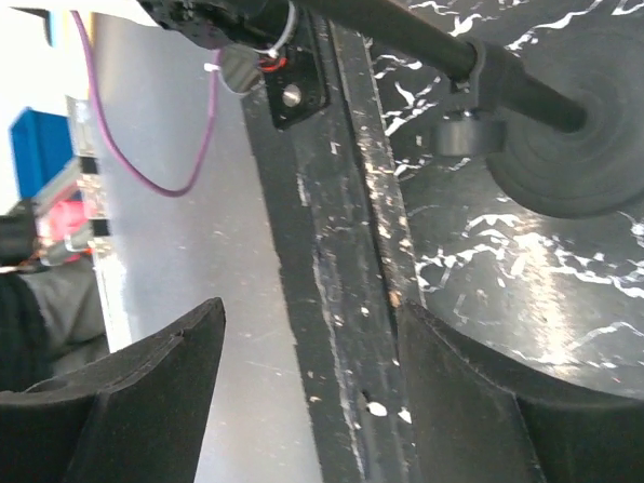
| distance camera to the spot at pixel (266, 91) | 43.5 cm |
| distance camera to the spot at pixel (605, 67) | 25.4 cm |
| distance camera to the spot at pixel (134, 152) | 62.8 cm |
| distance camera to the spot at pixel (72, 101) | 75.2 cm |
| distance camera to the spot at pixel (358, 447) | 39.7 cm |
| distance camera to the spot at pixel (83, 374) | 8.0 cm |
